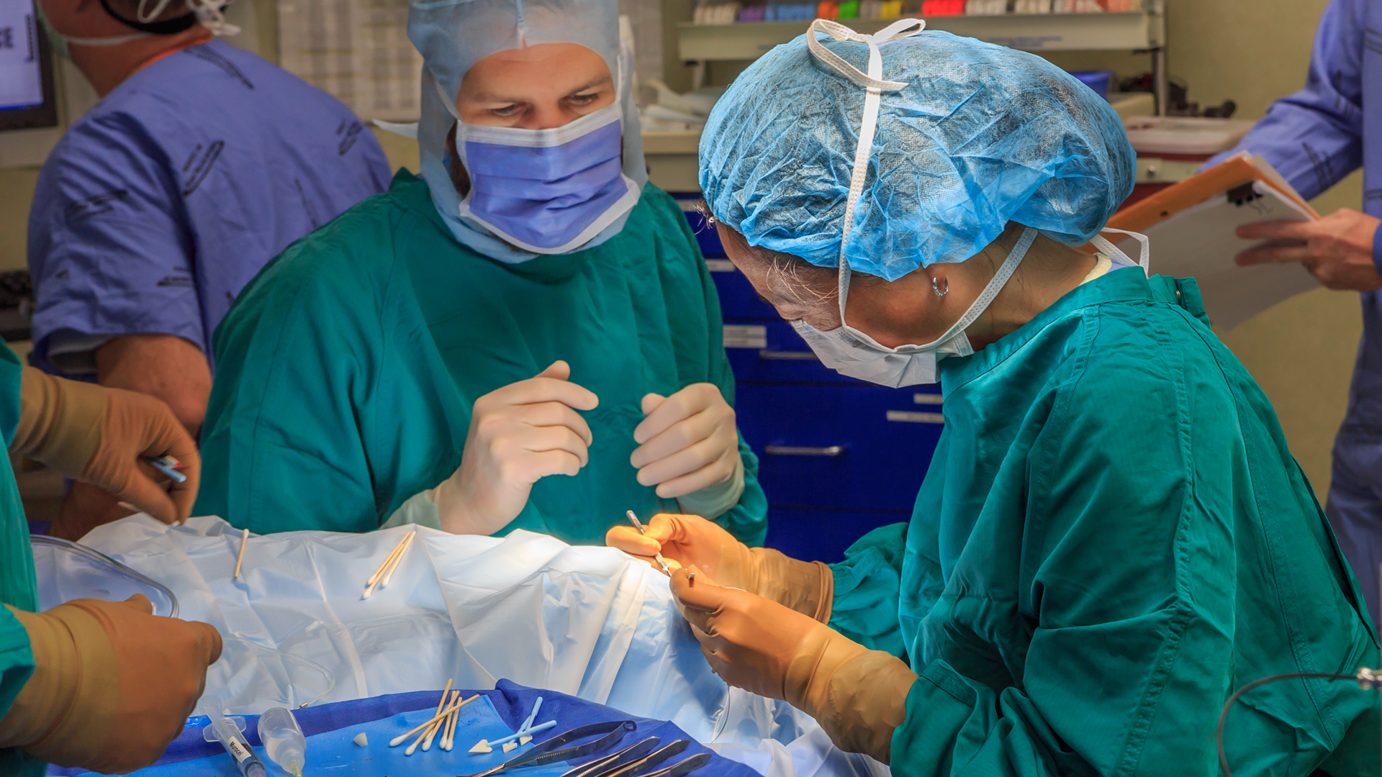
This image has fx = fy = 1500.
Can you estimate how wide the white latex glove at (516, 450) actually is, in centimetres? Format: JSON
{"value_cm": 10.0}
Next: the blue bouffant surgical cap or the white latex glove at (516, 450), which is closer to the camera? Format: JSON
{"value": "blue bouffant surgical cap"}
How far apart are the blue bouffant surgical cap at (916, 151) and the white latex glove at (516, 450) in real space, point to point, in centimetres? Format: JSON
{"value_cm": 46.4}
